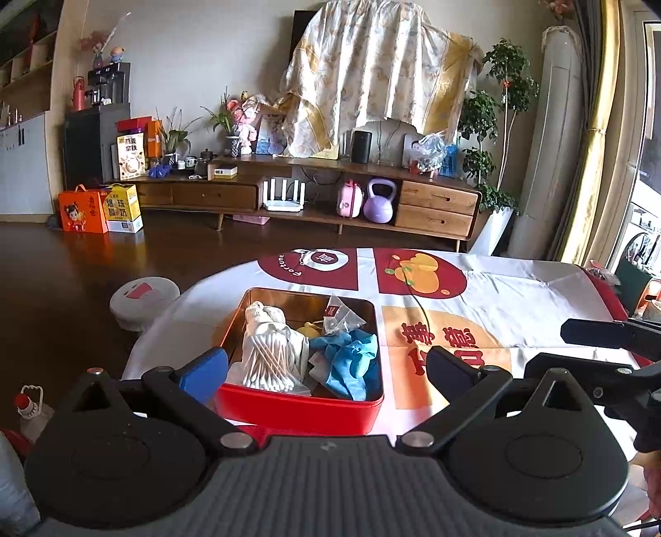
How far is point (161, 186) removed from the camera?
178.3cm

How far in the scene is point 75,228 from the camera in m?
1.75

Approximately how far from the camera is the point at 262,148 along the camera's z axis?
76.45 inches

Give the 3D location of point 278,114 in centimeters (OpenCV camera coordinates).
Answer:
(-32.2, -105.8, 181.9)

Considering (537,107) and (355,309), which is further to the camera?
(537,107)

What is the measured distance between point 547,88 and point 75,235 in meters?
3.48

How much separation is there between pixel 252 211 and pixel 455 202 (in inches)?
49.96

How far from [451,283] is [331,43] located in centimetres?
173.4

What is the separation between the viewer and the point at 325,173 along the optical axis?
2067mm

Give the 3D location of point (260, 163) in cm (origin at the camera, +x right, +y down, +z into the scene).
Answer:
(-40.9, -68.2, 176.9)

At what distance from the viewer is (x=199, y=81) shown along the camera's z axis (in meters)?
1.74

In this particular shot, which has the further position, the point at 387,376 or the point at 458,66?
the point at 458,66

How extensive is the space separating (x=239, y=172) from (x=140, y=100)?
1.12 meters

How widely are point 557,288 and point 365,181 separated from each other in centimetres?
139.6

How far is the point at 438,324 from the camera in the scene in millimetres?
511

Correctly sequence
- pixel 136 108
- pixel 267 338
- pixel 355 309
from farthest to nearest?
pixel 136 108 → pixel 355 309 → pixel 267 338

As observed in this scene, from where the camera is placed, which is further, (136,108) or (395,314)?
(136,108)

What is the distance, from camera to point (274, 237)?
6.414 feet

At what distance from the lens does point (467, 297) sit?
0.60 metres

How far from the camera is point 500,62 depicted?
1.35m

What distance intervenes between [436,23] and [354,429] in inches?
89.85

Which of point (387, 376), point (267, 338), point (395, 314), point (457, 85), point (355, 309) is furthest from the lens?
point (457, 85)

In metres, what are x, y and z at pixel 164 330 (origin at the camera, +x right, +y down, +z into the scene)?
(-0.252, 0.085, 0.426)
